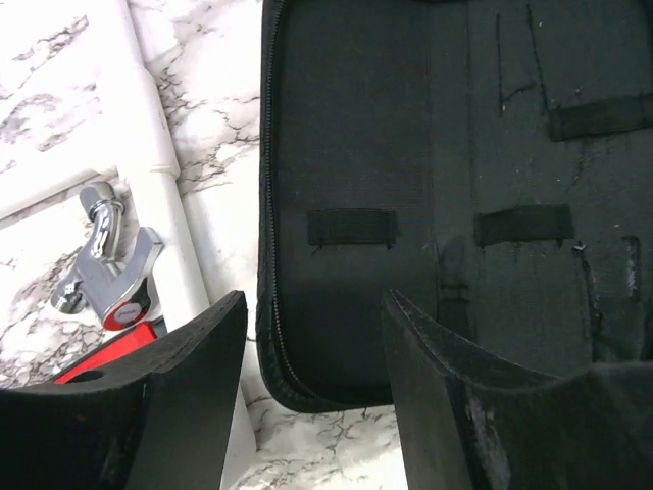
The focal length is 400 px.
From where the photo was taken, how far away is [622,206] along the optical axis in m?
0.182

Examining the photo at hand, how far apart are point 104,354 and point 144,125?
0.139 m

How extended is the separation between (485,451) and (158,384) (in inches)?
2.21

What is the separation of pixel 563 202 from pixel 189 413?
0.608 feet

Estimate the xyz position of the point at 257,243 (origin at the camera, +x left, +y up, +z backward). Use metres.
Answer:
(0.042, 0.002, -0.238)

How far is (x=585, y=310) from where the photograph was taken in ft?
0.600

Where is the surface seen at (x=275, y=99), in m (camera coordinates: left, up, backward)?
(0.026, 0.073, -0.197)

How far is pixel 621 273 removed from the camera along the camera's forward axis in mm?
180

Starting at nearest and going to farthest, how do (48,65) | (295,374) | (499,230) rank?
(295,374)
(499,230)
(48,65)

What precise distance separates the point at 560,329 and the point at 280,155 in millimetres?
155

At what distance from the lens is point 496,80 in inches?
8.09

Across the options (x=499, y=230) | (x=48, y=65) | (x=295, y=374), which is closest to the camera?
(x=295, y=374)

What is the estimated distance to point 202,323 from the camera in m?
0.109

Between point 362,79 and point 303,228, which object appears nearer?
point 303,228

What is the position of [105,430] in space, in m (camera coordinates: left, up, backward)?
(0.032, -0.026, -0.056)

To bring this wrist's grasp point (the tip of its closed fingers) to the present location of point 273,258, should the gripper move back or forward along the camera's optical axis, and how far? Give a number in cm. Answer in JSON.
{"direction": "forward", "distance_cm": 2.9}

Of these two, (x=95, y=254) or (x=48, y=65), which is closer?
(x=95, y=254)

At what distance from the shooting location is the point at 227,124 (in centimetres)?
24.9

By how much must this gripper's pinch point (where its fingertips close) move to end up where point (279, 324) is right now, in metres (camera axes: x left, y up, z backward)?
(0.016, -0.014, -0.027)

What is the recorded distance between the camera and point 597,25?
0.194 meters

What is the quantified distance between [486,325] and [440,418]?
13.5 centimetres

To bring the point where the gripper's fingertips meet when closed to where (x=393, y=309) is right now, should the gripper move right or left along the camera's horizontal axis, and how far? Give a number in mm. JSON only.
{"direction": "right", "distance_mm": 25}

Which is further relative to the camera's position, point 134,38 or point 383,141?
point 134,38

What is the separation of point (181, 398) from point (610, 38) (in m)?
0.239

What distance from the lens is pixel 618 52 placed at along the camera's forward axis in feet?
0.621

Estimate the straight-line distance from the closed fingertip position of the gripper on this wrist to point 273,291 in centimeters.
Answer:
3.2

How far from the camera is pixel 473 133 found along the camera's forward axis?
8.09 inches
